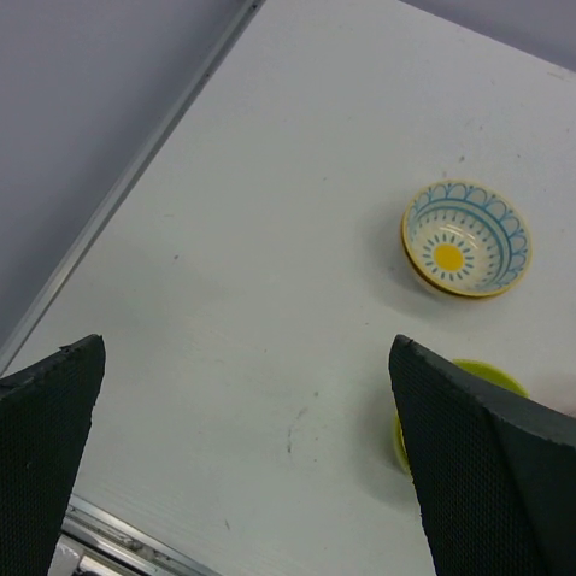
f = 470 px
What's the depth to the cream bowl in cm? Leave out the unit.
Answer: 47.8
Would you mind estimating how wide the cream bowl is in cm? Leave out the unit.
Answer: 12.0
